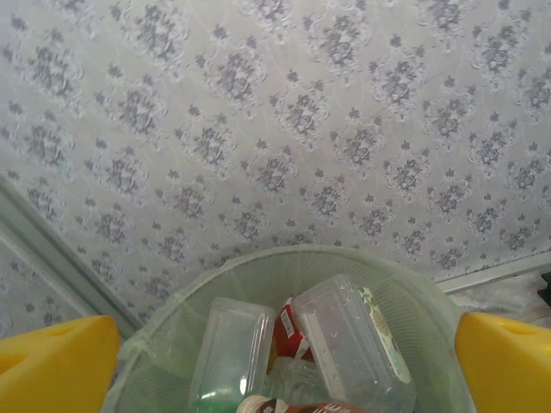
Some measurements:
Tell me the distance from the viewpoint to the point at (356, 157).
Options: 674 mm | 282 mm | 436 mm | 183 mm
436 mm
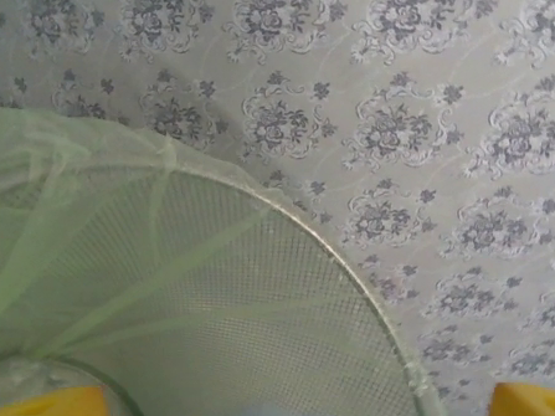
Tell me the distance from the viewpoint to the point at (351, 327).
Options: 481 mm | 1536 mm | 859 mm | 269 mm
269 mm
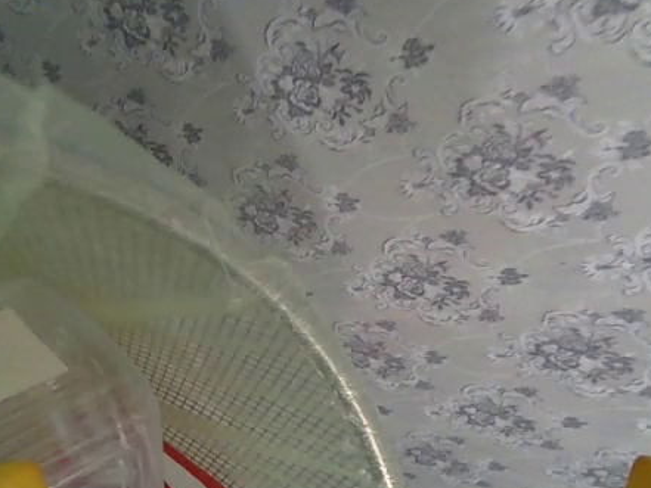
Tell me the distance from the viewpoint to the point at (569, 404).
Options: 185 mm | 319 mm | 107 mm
319 mm
